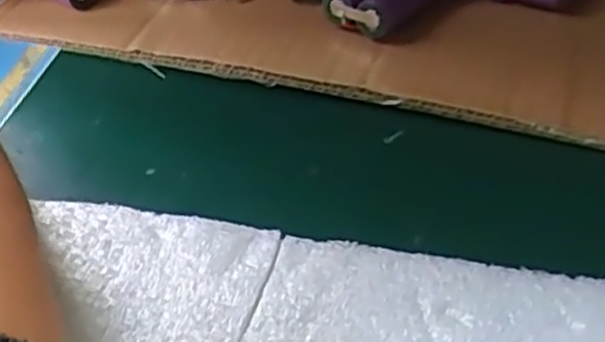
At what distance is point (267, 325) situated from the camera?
0.230m

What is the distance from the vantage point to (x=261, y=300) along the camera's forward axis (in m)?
0.237

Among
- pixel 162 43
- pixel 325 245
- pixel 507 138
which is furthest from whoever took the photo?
pixel 162 43

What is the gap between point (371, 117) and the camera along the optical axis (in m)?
0.331

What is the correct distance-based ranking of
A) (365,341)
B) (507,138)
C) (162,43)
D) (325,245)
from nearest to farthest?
(365,341) < (325,245) < (507,138) < (162,43)

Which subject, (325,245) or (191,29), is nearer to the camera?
(325,245)

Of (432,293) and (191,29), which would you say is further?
(191,29)

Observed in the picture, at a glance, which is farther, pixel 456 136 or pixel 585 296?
pixel 456 136

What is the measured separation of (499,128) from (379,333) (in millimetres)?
131

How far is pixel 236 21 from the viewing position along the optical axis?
37.7 centimetres

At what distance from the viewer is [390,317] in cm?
23.4

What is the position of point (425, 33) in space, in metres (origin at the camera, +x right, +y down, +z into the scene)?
(0.059, -0.066, 0.369)

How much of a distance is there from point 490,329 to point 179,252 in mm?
102

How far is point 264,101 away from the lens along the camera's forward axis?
34.3 cm

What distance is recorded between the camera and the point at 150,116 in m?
0.340

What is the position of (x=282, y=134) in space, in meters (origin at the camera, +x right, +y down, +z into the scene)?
(-0.009, -0.016, 0.332)

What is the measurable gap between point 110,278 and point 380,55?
173mm

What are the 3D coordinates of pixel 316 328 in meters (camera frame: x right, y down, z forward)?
(0.004, 0.048, 0.230)

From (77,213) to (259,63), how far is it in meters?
0.116

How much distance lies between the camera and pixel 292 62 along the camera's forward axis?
0.338m

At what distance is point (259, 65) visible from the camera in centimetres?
34.0

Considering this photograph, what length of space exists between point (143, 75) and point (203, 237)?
125 mm

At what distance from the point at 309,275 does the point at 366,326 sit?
0.026 metres
